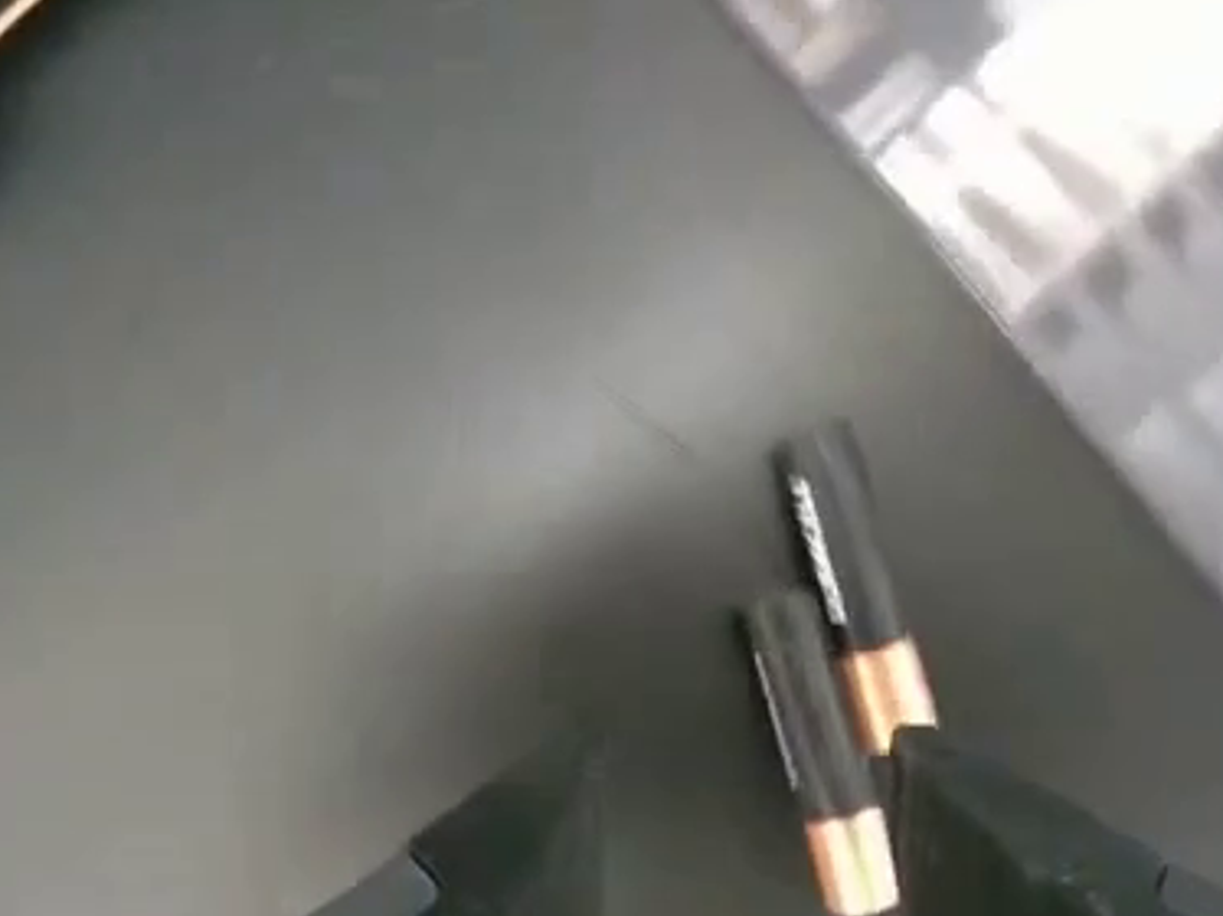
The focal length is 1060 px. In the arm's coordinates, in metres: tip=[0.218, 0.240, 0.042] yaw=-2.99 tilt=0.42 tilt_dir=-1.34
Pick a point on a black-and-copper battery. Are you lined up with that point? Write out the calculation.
Black-and-copper battery: at (822, 469)
Spot straight below the gripper: (739, 754)
Offset right in the picture ≈ 0.011 m
Offset up in the picture ≈ 0.038 m
Picture right, in the arm's axes = (cos(yaw), sin(yaw)) = (cos(-2.99), sin(-2.99)) = (-0.989, -0.151)
Picture up, in the arm's axes = (-sin(yaw), cos(yaw)) = (0.151, -0.989)
Move = offset right × picture right + offset up × picture up = 0.011 × (-0.989, -0.151) + 0.038 × (0.151, -0.989) = (-0.005, -0.039) m
Target = tip + move = (0.218, 0.240) + (-0.005, -0.039) = (0.213, 0.201) m
Length of the move = √((-0.005)² + (-0.039)²) = 0.039 m
Lined up (within 0.02 m)? 0.039 ≥ 0.02, so no
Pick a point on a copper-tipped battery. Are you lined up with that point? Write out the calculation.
Copper-tipped battery: at (786, 633)
Spot straight below the gripper: (739, 754)
Offset right in the picture ≈ 0.007 m
Offset up in the picture ≈ 0.016 m
Picture right, in the arm's axes = (cos(yaw), sin(yaw)) = (cos(-2.99), sin(-2.99)) = (-0.989, -0.151)
Picture up, in the arm's axes = (-sin(yaw), cos(yaw)) = (0.151, -0.989)
Move = offset right × picture right + offset up × picture up = 0.007 × (-0.989, -0.151) + 0.016 × (0.151, -0.989) = (-0.005, -0.017) m
Target = tip + move = (0.218, 0.240) + (-0.005, -0.017) = (0.213, 0.223) m
Length of the move = √((-0.005)² + (-0.017)²) = 0.018 m
Lined up (within 0.02 m)? 0.018 < 0.02, so yes
